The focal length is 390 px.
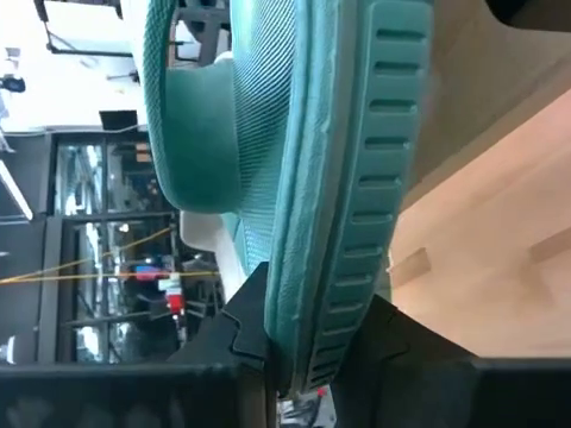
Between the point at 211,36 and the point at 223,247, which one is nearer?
the point at 223,247

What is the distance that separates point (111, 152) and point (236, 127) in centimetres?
487.5

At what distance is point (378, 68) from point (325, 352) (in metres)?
0.05

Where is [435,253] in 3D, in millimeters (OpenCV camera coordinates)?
(138, 37, 364)

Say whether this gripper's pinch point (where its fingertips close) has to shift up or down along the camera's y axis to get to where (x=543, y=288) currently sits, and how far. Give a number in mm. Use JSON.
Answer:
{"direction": "down", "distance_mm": 32}

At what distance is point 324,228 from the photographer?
0.207ft

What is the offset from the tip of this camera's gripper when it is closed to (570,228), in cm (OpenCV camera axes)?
(17.1, -0.8, 13.7)

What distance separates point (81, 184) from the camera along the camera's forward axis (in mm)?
4647

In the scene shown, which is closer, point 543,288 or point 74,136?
point 543,288

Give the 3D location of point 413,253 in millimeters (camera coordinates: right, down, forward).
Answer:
(127, 40, 394)

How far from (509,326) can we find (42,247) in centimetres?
507.6

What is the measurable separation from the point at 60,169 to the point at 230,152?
5.31 meters

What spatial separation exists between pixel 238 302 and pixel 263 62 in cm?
7.9

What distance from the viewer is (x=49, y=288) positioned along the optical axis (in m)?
4.24

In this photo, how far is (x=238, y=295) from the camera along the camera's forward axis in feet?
0.27

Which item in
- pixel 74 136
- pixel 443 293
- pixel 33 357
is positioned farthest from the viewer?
pixel 74 136

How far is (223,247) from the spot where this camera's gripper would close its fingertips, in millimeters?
260

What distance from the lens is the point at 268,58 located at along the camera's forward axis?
0.12 metres

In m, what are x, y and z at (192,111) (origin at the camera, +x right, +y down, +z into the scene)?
(-0.033, -0.037, 0.137)

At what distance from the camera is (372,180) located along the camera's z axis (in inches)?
2.41

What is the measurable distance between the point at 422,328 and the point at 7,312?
5072 millimetres

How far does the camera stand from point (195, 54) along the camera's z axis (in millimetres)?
3292

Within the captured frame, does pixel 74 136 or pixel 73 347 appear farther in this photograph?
pixel 74 136

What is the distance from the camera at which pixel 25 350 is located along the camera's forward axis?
395.3cm

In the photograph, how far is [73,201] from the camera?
180.97 inches

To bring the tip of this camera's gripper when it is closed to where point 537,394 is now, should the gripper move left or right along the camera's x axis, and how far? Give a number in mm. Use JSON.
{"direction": "right", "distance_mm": 17}

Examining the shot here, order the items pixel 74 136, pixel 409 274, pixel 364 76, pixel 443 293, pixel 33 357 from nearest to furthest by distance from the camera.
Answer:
pixel 364 76
pixel 443 293
pixel 409 274
pixel 33 357
pixel 74 136
